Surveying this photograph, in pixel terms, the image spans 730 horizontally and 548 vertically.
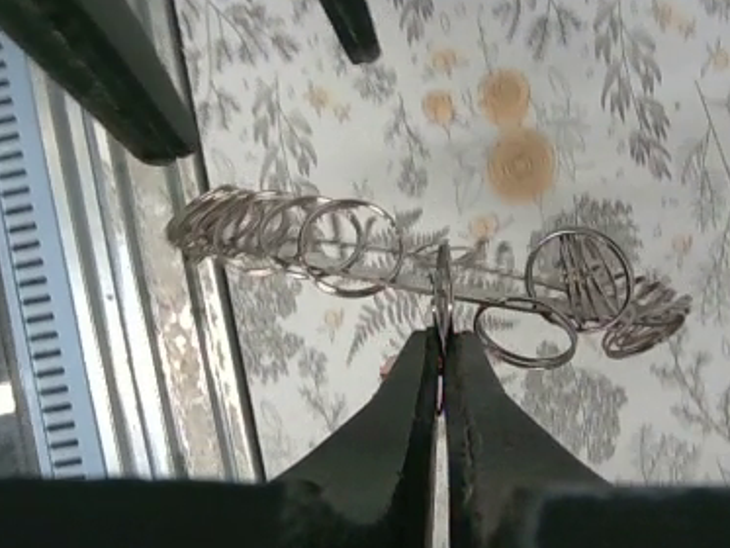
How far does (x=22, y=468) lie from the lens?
1.604 feet

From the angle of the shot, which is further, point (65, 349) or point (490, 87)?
point (65, 349)

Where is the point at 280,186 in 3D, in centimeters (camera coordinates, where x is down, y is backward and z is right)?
(-5.1, -45.3, -4.8)

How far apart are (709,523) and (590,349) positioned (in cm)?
41.5

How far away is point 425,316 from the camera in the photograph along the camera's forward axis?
1.459 feet

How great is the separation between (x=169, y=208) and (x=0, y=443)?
0.18 meters

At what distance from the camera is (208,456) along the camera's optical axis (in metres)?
0.47

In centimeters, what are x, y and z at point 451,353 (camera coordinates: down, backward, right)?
(1.3, -13.0, 1.5)

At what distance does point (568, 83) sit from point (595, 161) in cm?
4.7

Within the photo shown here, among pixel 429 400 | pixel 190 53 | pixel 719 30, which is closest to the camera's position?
pixel 429 400

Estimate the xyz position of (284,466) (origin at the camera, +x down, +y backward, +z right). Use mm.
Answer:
(113, -463, -46)

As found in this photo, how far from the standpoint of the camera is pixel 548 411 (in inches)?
17.14

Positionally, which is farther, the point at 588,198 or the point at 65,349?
the point at 65,349

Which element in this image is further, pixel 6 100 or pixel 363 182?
pixel 6 100

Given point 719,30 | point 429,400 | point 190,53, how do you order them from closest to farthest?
1. point 429,400
2. point 719,30
3. point 190,53

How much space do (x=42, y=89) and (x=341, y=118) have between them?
7.13 inches

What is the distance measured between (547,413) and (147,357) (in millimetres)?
237

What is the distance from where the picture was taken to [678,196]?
0.42 meters

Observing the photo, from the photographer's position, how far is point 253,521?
34mm

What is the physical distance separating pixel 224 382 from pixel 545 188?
21.9 cm

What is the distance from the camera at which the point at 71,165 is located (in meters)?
0.47

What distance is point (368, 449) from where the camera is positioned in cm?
8.8

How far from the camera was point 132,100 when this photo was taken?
0.11 meters
